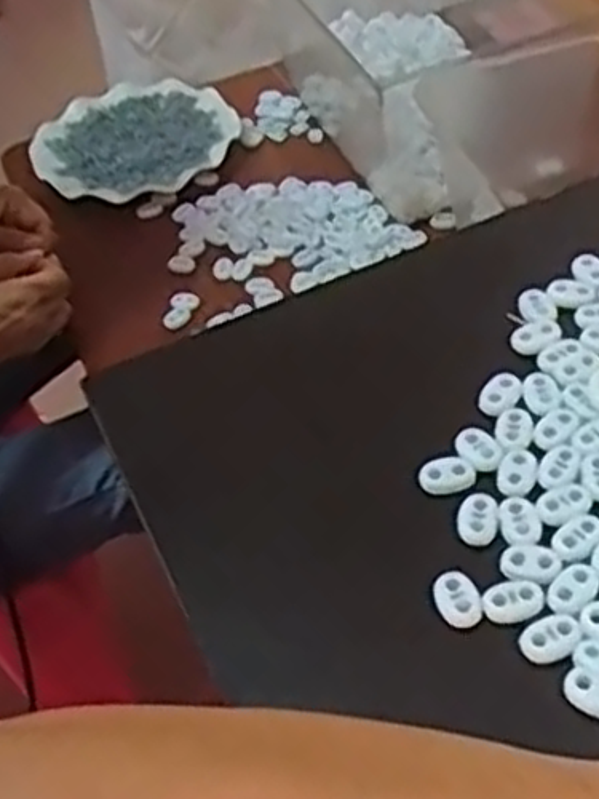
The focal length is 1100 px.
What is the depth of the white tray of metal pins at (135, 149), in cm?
101.8
